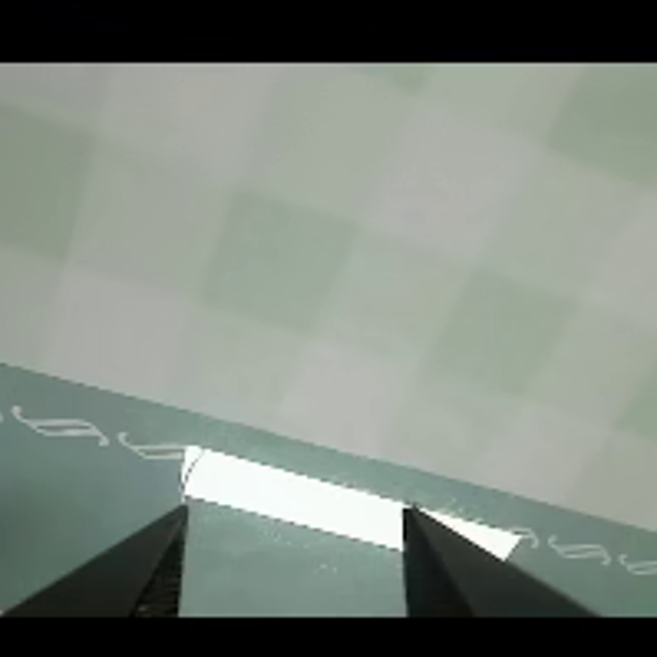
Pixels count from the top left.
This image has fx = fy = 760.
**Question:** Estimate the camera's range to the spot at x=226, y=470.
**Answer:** From the viewpoint of this photo, the spot at x=226, y=470 is 28 cm away.

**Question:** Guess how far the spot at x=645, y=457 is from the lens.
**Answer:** In this image, the depth of the spot at x=645, y=457 is roughly 31 cm.

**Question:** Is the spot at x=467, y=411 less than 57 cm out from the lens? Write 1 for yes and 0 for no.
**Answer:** 1

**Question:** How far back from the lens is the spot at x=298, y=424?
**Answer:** The spot at x=298, y=424 sits 28 cm from the camera.

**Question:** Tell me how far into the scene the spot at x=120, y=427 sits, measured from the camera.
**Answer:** The camera is separated from the spot at x=120, y=427 by 27 cm.

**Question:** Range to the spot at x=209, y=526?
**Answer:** From the lens, the spot at x=209, y=526 is about 30 cm away.

